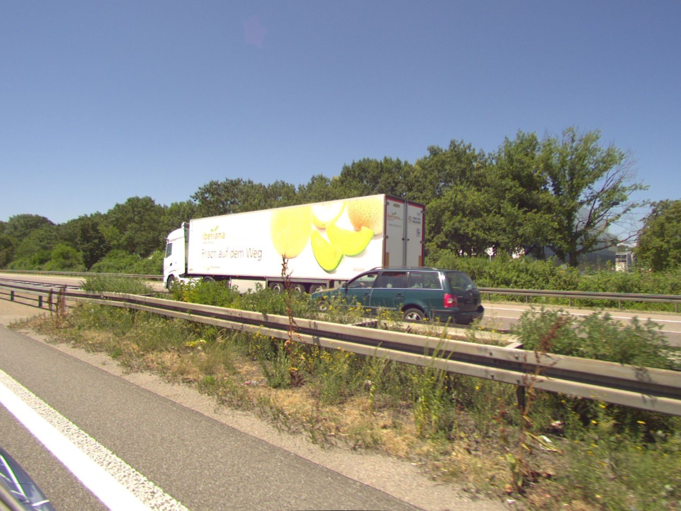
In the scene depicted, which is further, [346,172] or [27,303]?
[346,172]

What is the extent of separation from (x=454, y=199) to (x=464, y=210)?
2.93ft

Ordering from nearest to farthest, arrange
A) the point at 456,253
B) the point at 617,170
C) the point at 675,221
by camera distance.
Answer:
the point at 456,253 < the point at 617,170 < the point at 675,221

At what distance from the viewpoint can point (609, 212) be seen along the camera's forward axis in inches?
1465

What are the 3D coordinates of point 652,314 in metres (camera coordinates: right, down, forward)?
(2.22, 0.41, 3.00)

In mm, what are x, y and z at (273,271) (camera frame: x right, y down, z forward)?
(-2914, 690, 18352)

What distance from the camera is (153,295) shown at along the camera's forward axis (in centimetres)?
893

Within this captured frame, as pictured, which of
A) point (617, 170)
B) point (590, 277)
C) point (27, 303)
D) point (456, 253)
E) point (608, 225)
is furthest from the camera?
point (617, 170)

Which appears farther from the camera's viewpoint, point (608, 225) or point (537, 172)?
point (537, 172)

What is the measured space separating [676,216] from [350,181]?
37072mm

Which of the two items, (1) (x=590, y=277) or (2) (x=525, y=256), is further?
(2) (x=525, y=256)

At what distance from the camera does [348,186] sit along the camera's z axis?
46.8 metres

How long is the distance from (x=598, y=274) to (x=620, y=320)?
2261 cm

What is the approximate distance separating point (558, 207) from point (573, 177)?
6.05 meters

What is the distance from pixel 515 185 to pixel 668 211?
24.3m

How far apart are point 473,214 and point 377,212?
3.45 m

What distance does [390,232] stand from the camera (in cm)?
1422

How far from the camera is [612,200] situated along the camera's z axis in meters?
33.0

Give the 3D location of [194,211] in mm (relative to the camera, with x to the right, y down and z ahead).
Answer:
(-25093, -7269, 73151)

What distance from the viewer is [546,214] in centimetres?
3215

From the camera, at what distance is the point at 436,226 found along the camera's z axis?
1315 cm

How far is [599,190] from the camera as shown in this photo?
3596cm

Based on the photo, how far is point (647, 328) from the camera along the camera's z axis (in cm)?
298
